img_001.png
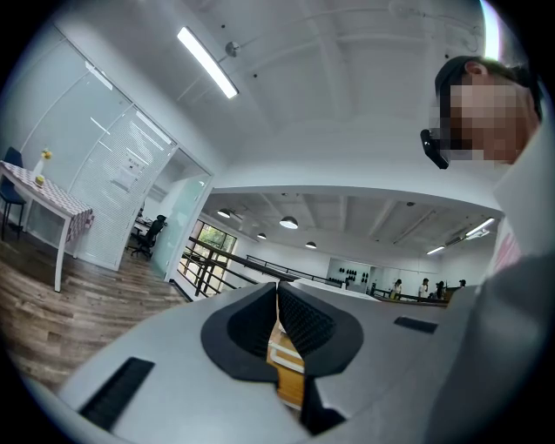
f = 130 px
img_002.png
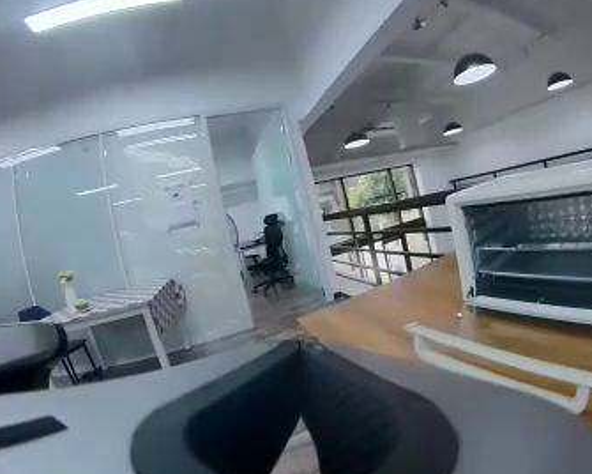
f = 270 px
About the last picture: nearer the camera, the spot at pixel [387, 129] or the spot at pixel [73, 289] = spot at pixel [73, 289]
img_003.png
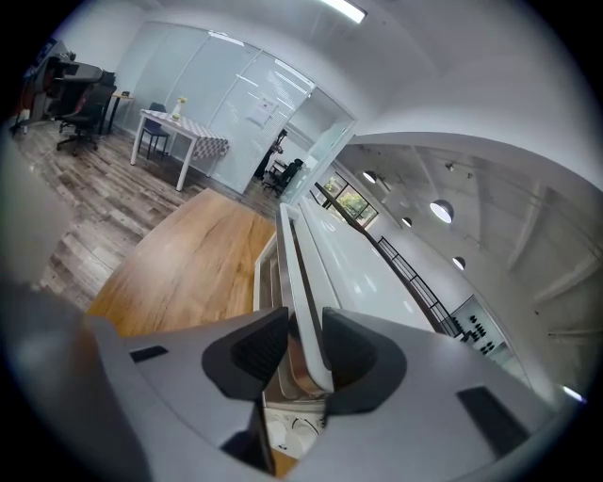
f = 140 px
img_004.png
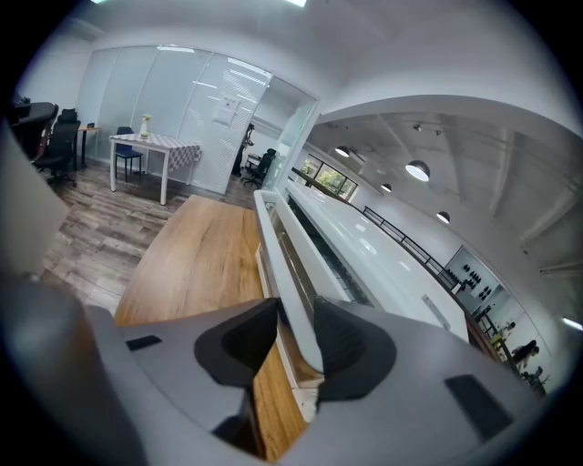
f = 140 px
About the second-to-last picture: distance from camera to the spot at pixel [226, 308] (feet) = 0.9
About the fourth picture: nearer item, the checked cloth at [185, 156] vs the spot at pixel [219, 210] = spot at pixel [219, 210]
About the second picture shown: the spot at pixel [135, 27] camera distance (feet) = 7.2
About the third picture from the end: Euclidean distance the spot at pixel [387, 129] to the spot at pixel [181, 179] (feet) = 15.1
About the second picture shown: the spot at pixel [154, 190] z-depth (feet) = 8.4
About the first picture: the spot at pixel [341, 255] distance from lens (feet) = 21.6
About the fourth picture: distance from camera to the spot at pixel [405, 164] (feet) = 13.8
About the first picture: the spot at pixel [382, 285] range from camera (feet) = 18.0
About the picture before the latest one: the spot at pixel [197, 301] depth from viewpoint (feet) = 0.8
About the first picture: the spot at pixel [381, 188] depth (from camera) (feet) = 4.2
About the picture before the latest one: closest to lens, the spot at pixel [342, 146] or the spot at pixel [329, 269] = spot at pixel [329, 269]
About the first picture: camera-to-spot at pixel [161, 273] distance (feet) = 6.7
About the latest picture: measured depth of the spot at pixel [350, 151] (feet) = 14.6
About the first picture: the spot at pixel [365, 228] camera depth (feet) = 18.3
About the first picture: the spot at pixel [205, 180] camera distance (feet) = 8.6
